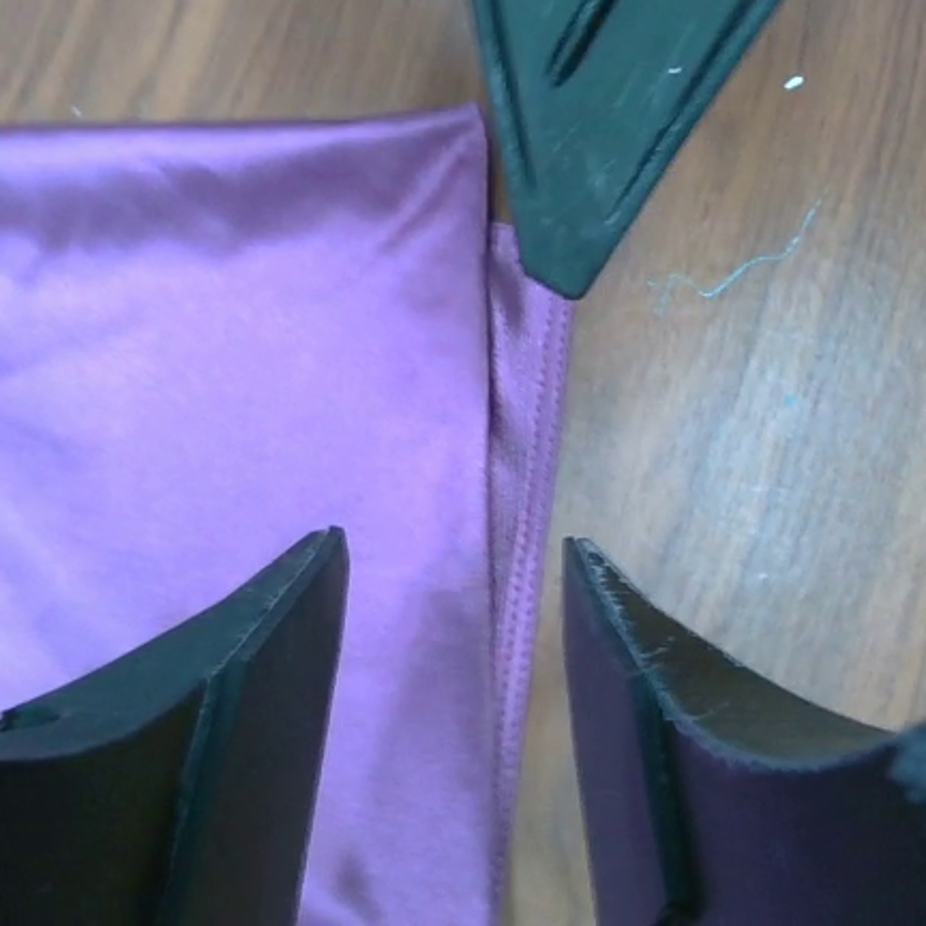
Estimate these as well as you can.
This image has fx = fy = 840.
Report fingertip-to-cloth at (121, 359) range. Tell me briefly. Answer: Estimated at 13.3 cm.
